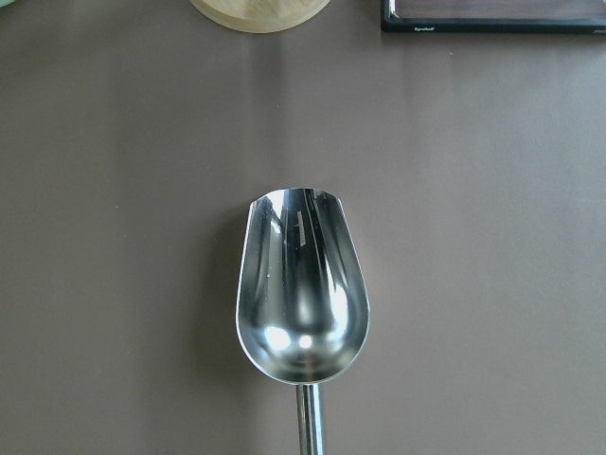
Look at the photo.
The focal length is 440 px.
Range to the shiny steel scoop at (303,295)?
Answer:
32.3 centimeters
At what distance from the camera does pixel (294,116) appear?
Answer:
35.8 centimeters
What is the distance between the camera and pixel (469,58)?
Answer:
35.8 centimeters
